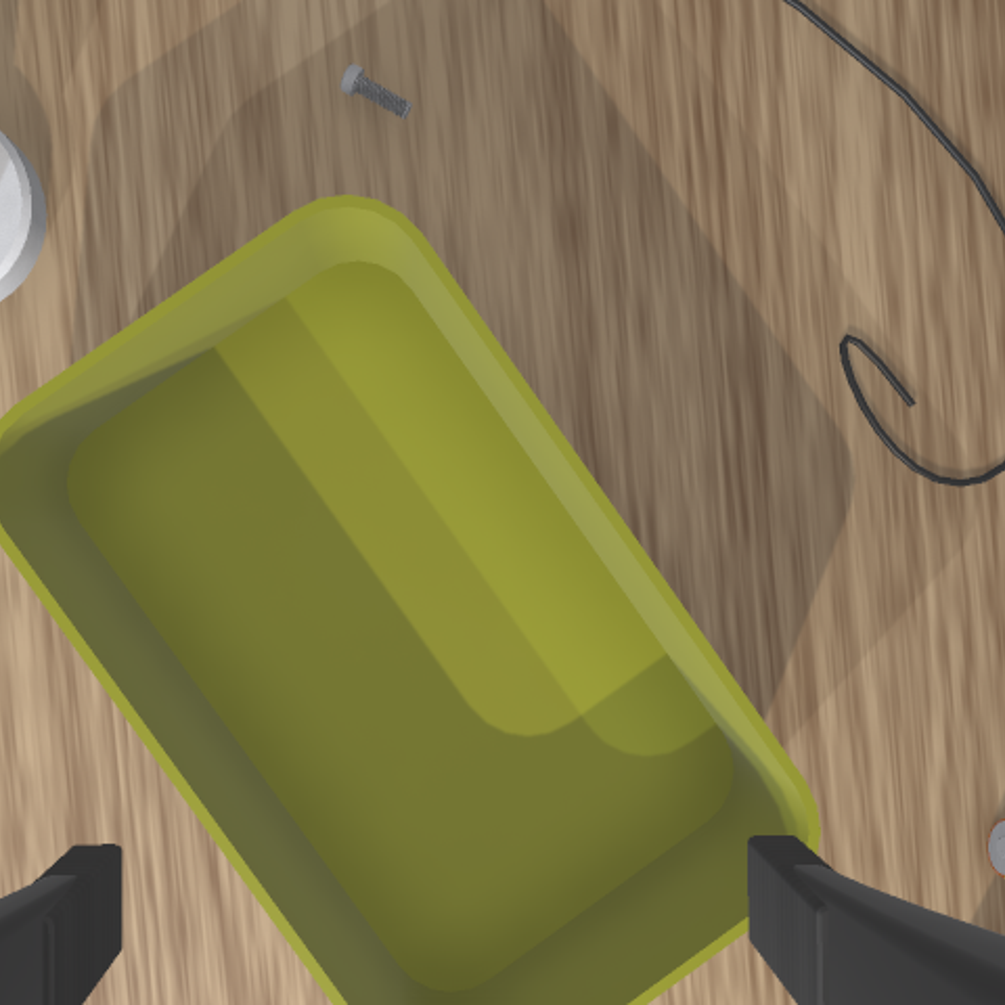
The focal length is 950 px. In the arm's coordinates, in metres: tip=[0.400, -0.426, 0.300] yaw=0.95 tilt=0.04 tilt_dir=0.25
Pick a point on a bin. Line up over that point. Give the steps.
Bin: pixel (392, 631)
Where the gripper would land: (414, 637)
Error right in the picture ≈ -0.011 m
Error up in the picture ≈ 0.003 m
Picture right, in the arm's axes = (cos(yaw), sin(yaw)) = (cos(0.95), sin(0.95)) = (0.582, 0.813)
Picture up, in the arm's axes = (-sin(yaw), cos(yaw)) = (-0.813, 0.582)
Move = error right * picture right + error up * picture up = -0.011 * (0.582, 0.813) + 0.003 * (-0.813, 0.582) = (-0.009, -0.007) m
Goal = tip + move = (0.400, -0.426) + (-0.009, -0.007) = (0.391, -0.433) m
Distance to move = sqrt((-0.009)^2 + (-0.007)^2) = 0.011 m
Already lined up (within 0.02 m)? 0.011 < 0.02, so yes
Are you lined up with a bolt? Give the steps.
Bolt: pixel (373, 91)
Where the gripper would land: (414, 637)
Error right in the picture ≈ -0.015 m
Error up in the picture ≈ 0.243 m
Picture right, in the arm's axes = (cos(yaw), sin(yaw)) = (cos(0.95), sin(0.95)) = (0.582, 0.813)
Picture up, in the arm's axes = (-sin(yaw), cos(yaw)) = (-0.813, 0.582)
Move = error right * picture right + error up * picture up = -0.015 * (0.582, 0.813) + 0.243 * (-0.813, 0.582) = (-0.206, 0.129) m
Goal = tip + move = (0.400, -0.426) + (-0.206, 0.129) = (0.194, -0.297) m
Distance to move = sqrt((-0.206)^2 + 0.129^2) = 0.243 m
Lined up (within 0.02 m)? 0.243 >= 0.02, so no
